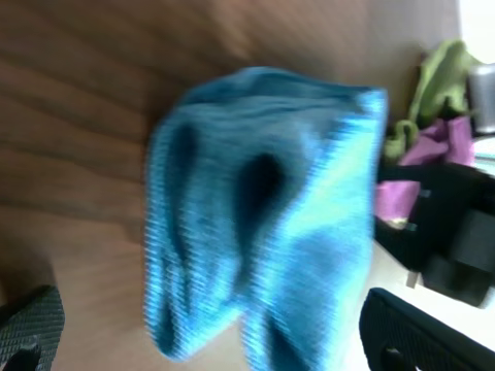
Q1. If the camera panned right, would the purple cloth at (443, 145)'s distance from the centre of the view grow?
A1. No

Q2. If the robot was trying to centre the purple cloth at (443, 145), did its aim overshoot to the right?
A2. No

